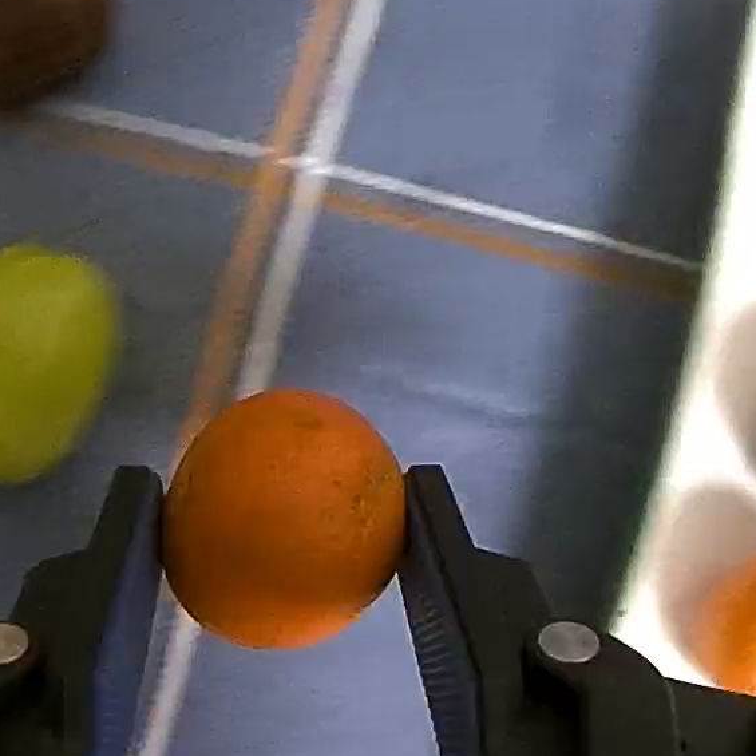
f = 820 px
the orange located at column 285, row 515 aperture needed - 3.3 centimetres
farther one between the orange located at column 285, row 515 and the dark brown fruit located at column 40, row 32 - the dark brown fruit
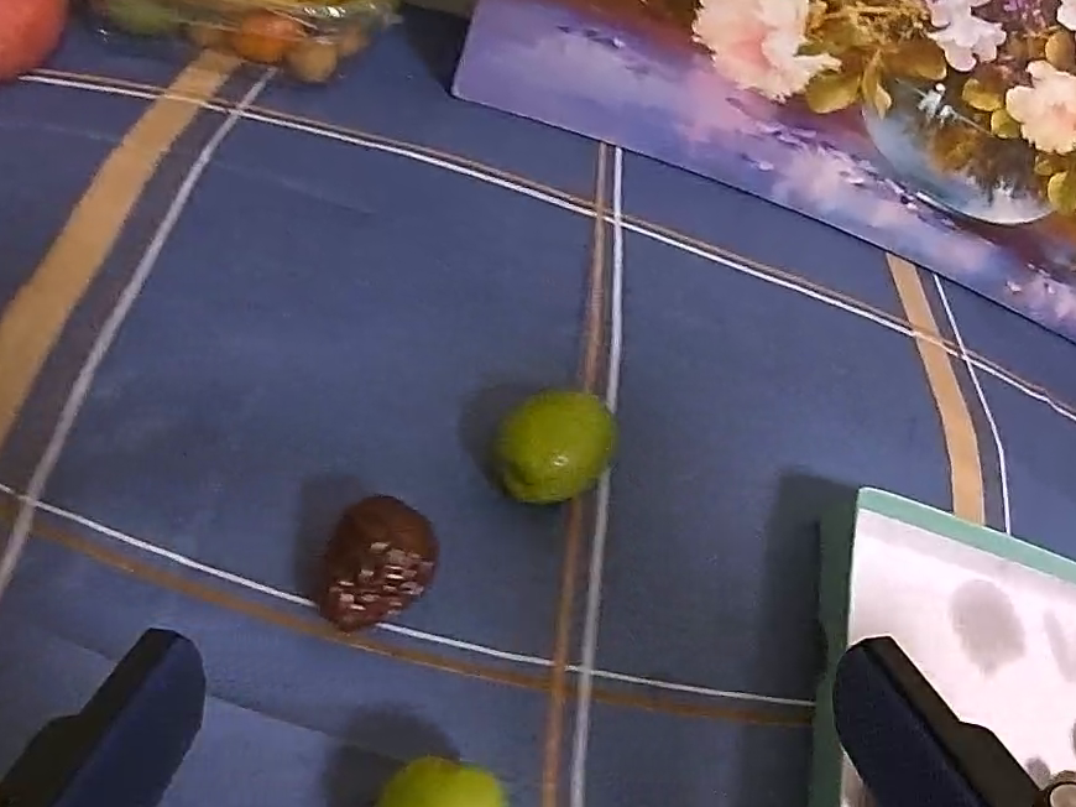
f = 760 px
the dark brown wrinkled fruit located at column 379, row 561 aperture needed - 3.3 centimetres
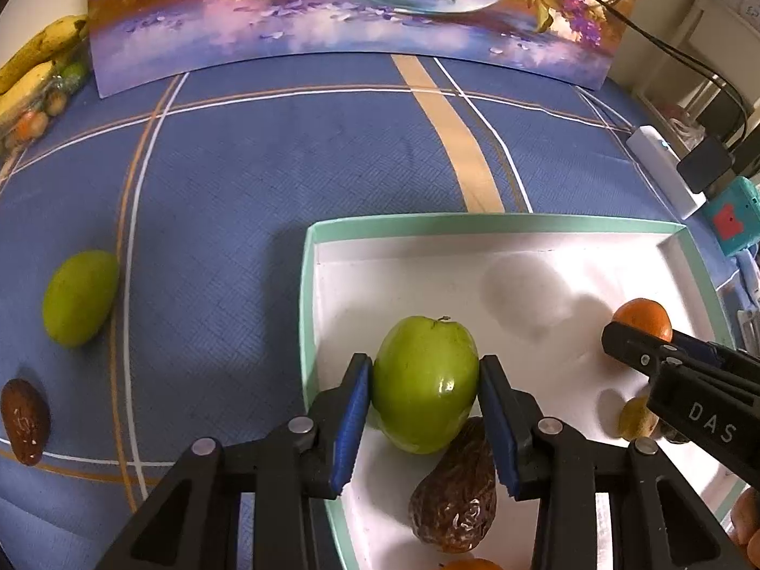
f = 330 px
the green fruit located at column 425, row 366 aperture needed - 3.6 centimetres
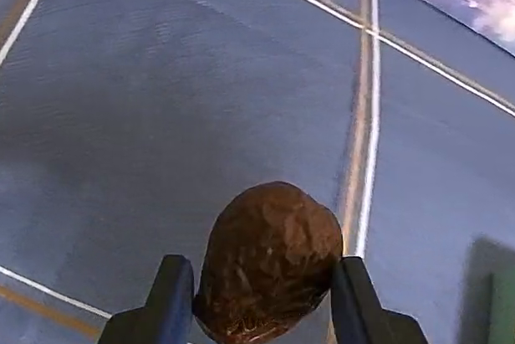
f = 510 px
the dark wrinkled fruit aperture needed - 3.1 centimetres
